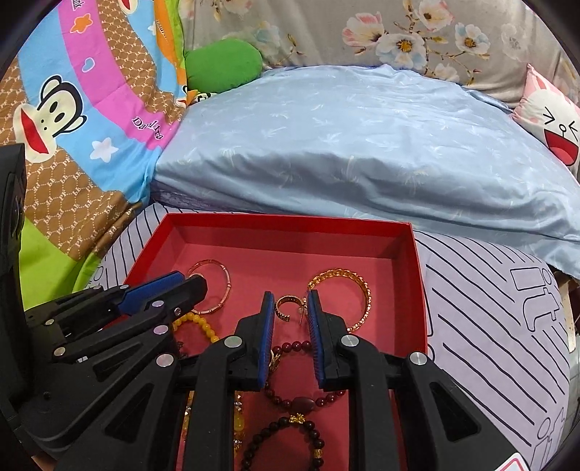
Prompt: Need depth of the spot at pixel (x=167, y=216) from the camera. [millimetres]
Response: 213 mm

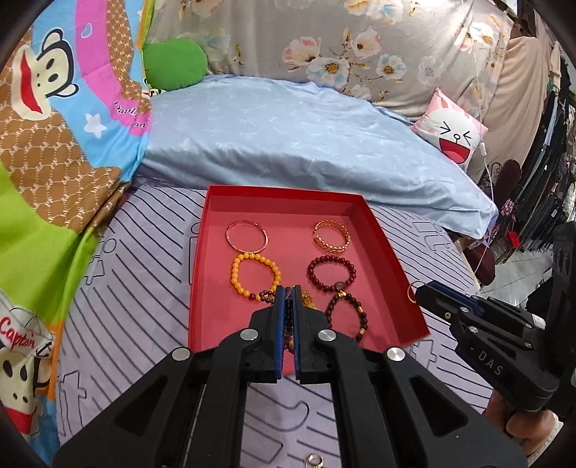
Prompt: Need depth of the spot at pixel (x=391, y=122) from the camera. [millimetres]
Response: 905 mm

